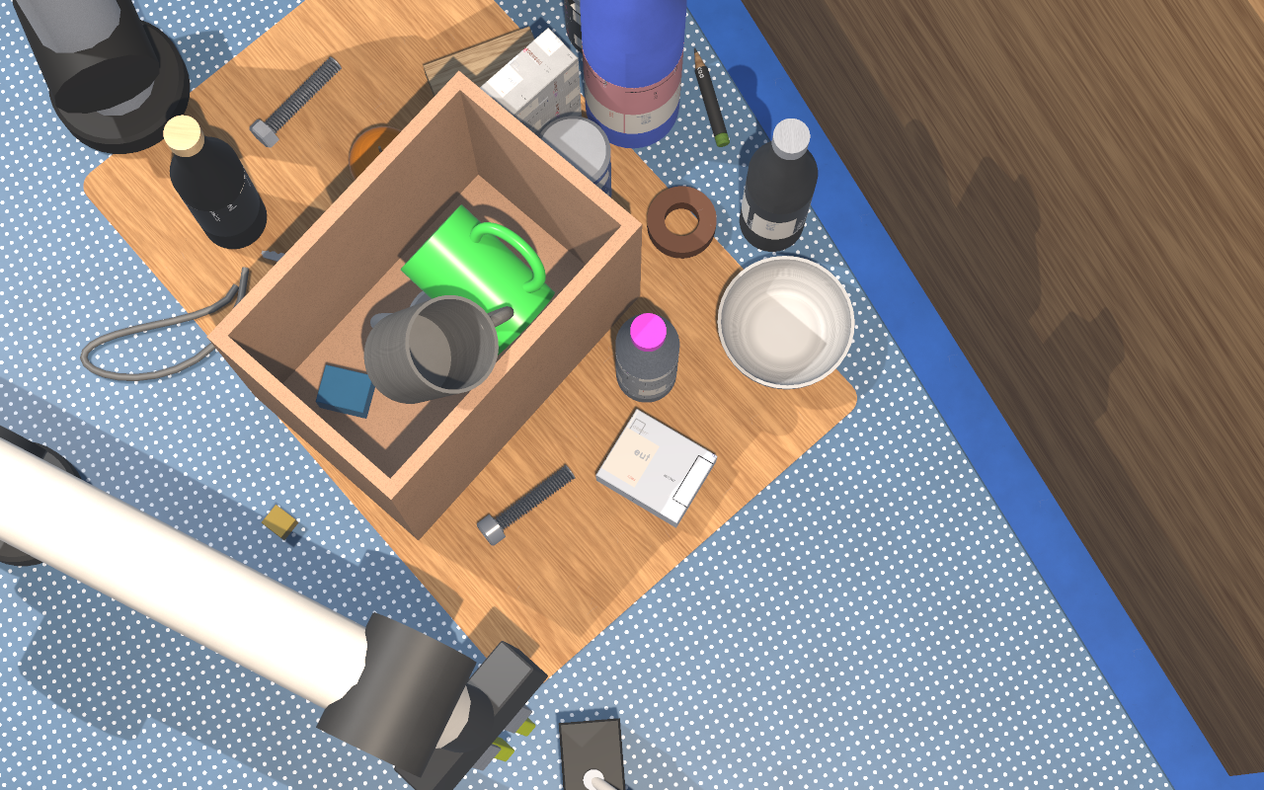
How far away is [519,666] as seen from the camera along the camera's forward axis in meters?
1.589

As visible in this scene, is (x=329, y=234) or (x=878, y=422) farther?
(x=878, y=422)

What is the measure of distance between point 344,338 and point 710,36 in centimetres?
96.6

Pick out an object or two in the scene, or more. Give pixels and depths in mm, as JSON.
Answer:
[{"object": "mug", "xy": [482, 271], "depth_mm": 1704}, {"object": "block", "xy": [345, 391], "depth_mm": 1829}]

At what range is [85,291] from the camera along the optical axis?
1881 mm

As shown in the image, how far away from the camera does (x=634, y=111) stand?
1.814 meters

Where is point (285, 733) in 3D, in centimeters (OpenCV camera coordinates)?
(-30.2, 29.5, 179.6)

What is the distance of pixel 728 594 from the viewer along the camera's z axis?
5.983 feet

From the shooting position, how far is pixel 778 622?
181.9cm

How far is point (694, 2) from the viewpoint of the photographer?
2.672 m

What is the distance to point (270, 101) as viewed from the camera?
1920 millimetres

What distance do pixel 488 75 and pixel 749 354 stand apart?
0.353 meters

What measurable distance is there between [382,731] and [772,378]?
23.05 inches

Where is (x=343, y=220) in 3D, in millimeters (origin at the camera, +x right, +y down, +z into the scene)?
(-236, -142, 1680)

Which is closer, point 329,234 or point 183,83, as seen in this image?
point 329,234

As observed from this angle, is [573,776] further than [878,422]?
No

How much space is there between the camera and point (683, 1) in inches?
66.50

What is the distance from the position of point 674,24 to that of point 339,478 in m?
0.507
